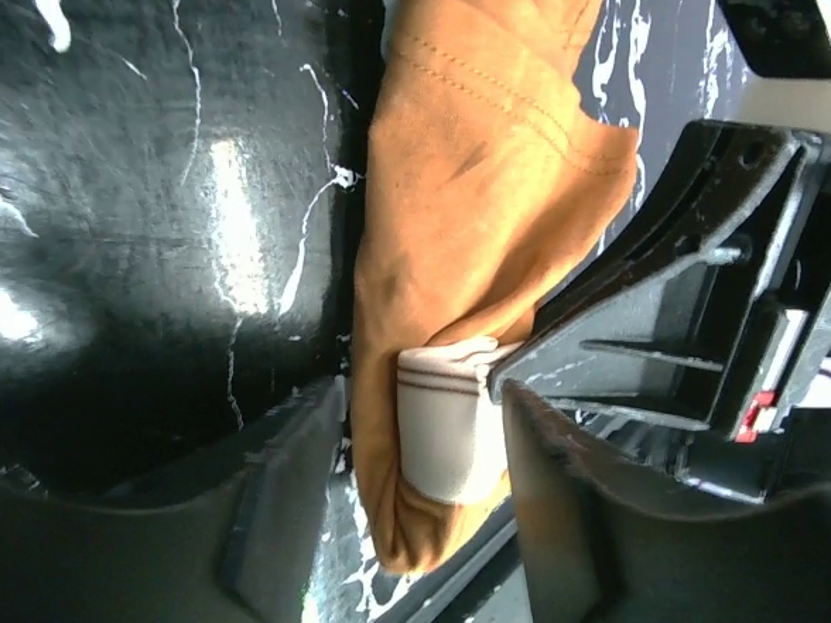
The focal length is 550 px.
Question: How far ahead along the tool axis is the brown cloth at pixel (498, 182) from the TCP?
(A) 42 millimetres
(B) 22 millimetres
Answer: A

Question: What side-to-side motion aligns the claw with the brown cloth?
(A) right: 22 millimetres
(B) left: 22 millimetres
Answer: A

